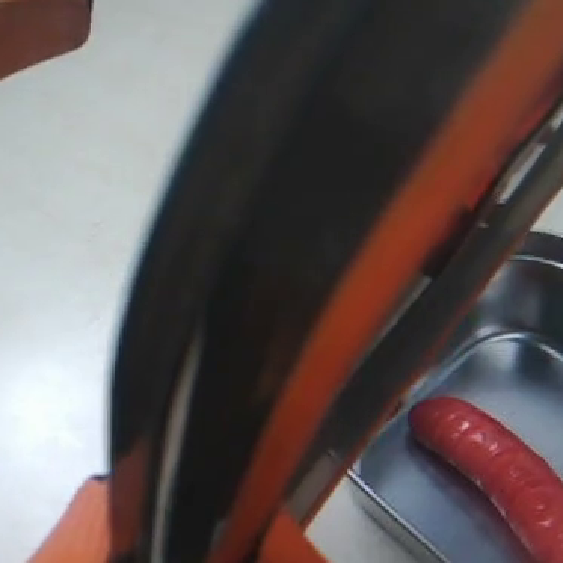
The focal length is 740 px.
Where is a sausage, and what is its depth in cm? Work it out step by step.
Location: (506, 482)
Edge pixels: (490, 502), (539, 455)
Apparent span = √((539 − 490)² + (502 − 455)²) = 68 px
Real span ≈ 2.9 cm
Depth = focal length × real span / apparent span = 740 × 2.9 / 68 = 31.6 cm
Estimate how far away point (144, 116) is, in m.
0.590
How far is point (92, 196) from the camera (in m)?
0.543
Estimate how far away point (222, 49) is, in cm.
62.4
